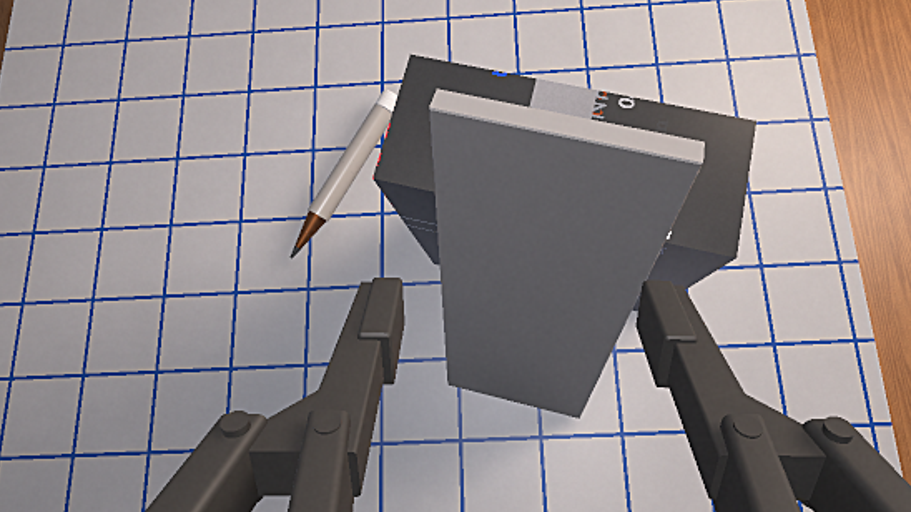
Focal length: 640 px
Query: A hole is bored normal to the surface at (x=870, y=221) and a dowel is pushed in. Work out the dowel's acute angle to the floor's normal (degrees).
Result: 0
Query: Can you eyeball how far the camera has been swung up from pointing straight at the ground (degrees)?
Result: 13
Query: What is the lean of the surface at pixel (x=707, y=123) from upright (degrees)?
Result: 90
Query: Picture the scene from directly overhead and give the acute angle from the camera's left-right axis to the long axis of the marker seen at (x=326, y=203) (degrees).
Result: 60
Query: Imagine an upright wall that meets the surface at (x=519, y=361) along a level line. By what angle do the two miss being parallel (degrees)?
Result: 20
